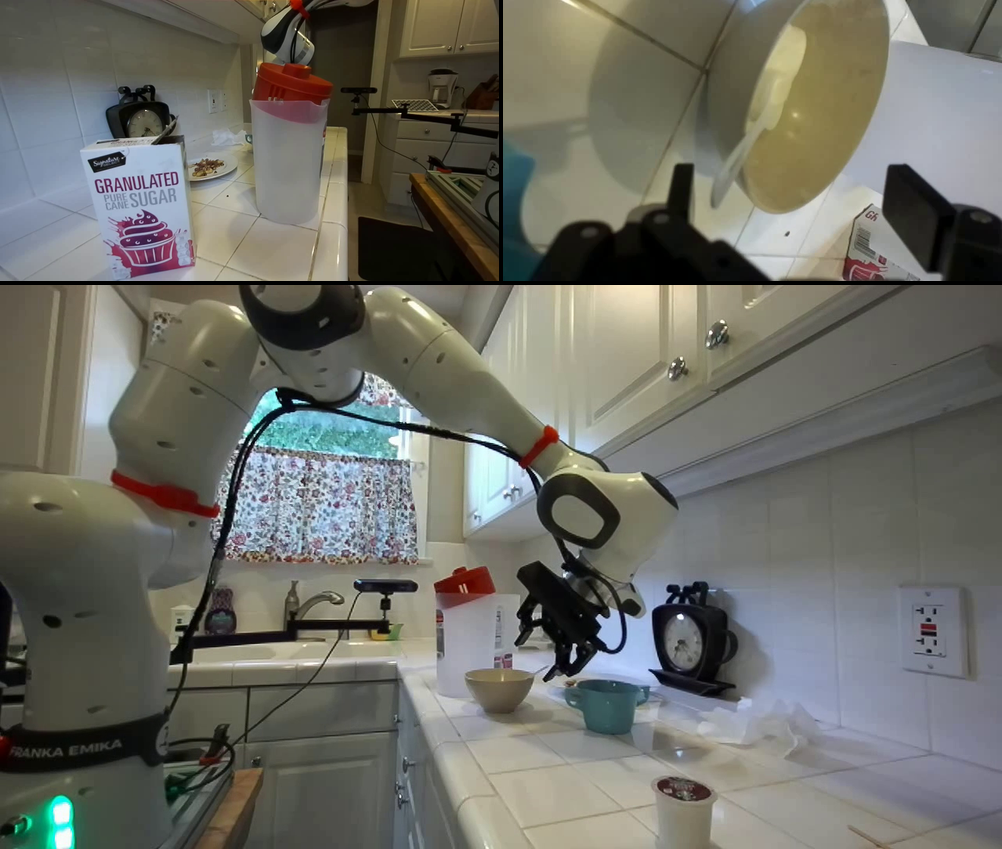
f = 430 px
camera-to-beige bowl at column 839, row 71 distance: 26.5 centimeters.
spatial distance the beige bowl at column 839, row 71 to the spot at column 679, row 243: 18.7 centimeters.
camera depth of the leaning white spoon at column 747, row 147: 19.0 centimeters.
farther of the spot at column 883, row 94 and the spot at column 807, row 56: The spot at column 883, row 94.
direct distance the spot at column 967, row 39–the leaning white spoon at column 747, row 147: 73.1 centimeters.
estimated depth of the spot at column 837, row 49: 25.9 centimeters.
